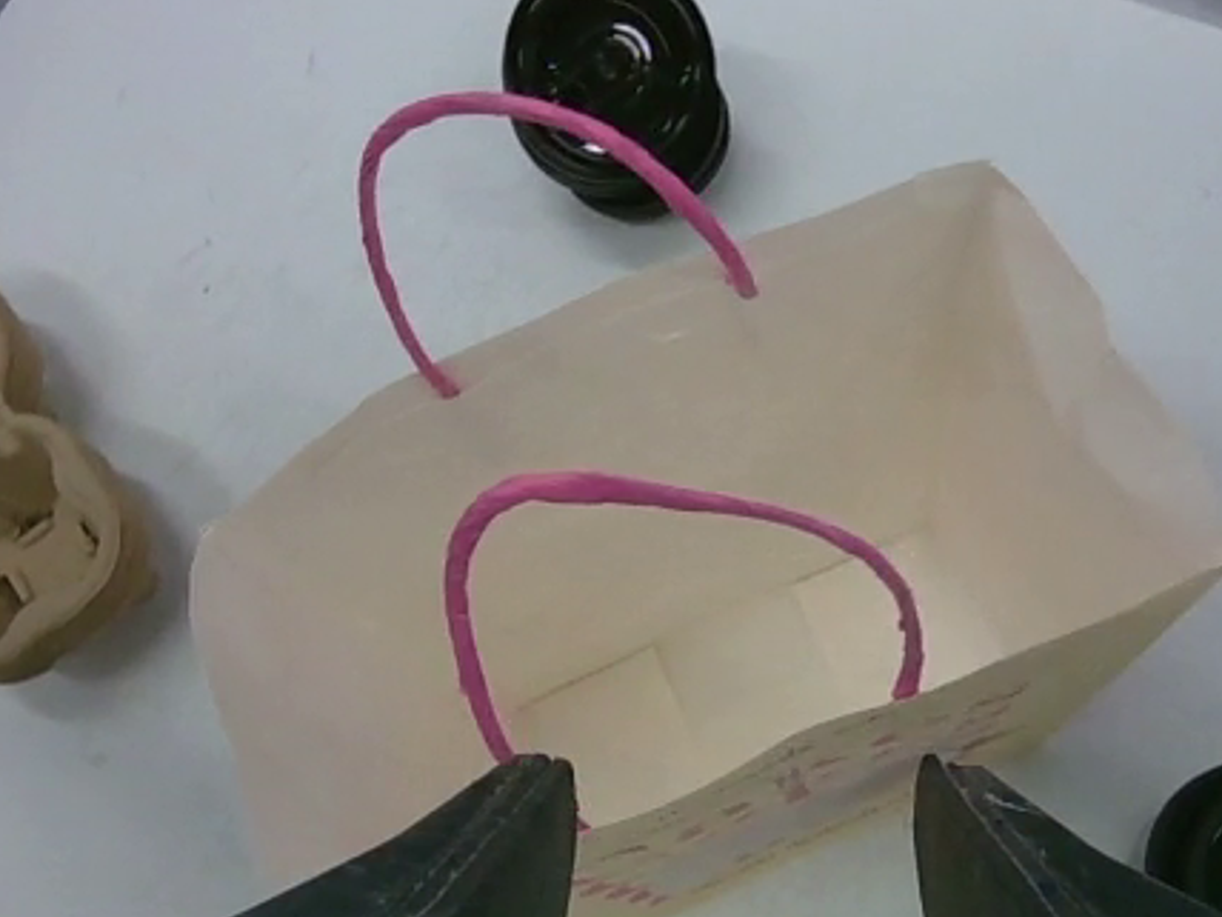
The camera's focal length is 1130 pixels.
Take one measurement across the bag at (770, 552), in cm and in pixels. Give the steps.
Real size ≈ 21.0 cm
Opposite edges: (276, 479), (1180, 613)
Size in the image = √((1180 − 276)² + (613 − 479)²) = 914 px
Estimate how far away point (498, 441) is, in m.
0.293
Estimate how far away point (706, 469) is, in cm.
35.9
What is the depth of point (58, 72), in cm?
62.4
